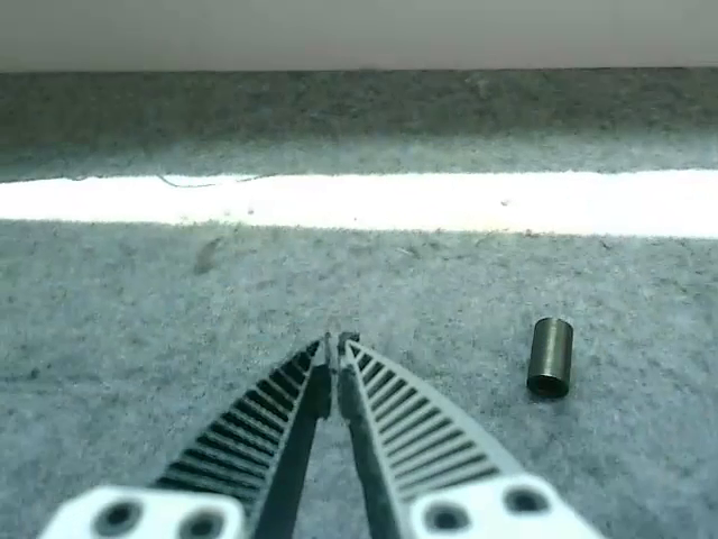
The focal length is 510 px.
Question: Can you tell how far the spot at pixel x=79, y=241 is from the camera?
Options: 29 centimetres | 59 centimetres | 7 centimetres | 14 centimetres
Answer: 29 centimetres

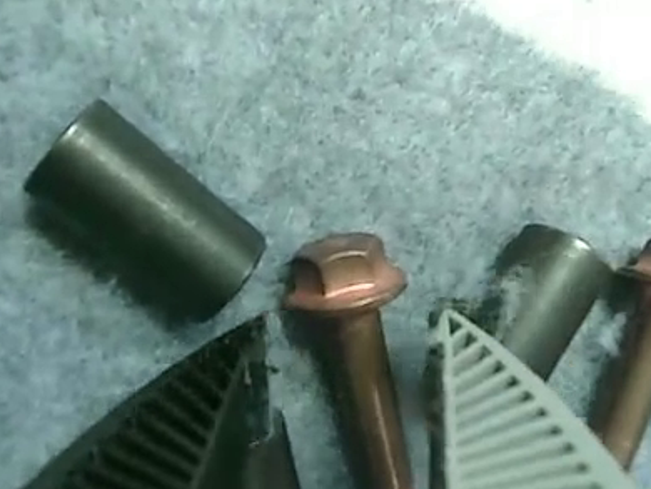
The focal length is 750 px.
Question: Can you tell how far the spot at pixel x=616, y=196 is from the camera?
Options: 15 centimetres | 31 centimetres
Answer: 15 centimetres

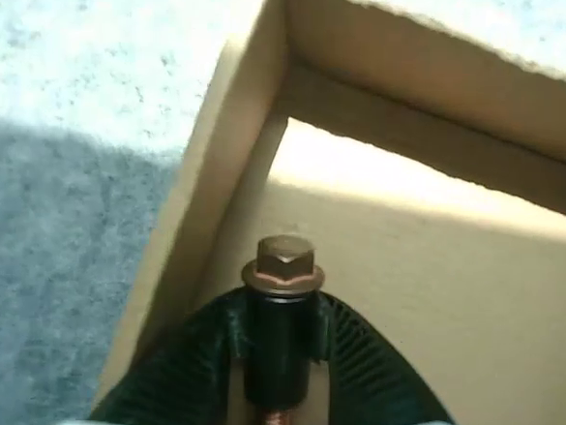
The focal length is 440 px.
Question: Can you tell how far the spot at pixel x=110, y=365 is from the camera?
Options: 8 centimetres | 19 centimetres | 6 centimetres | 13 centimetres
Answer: 8 centimetres

